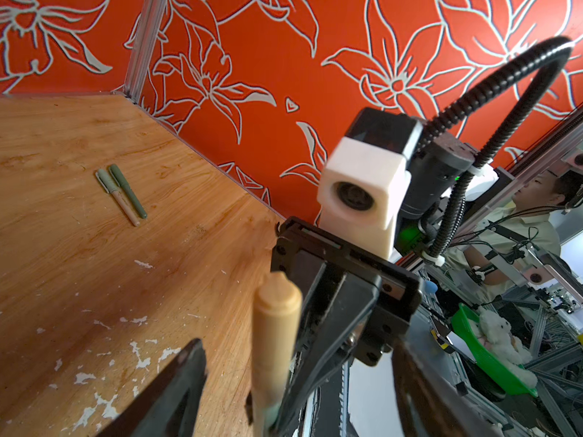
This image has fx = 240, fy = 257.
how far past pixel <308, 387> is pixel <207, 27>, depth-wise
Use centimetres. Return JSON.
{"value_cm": 51.8}
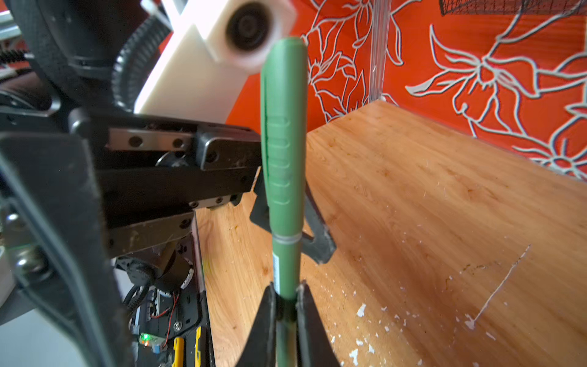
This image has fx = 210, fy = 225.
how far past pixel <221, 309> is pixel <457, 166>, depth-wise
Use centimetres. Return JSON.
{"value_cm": 11.3}
